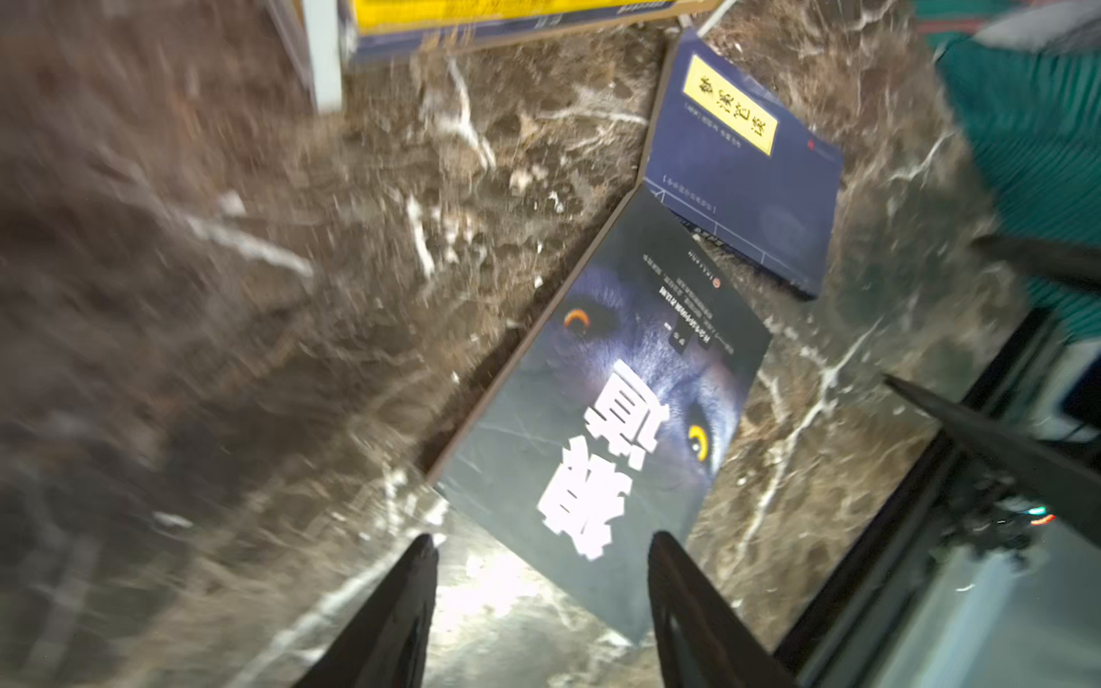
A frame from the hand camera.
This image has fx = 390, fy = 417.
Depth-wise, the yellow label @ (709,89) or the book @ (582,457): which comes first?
the book
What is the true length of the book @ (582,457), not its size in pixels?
0.209 meters
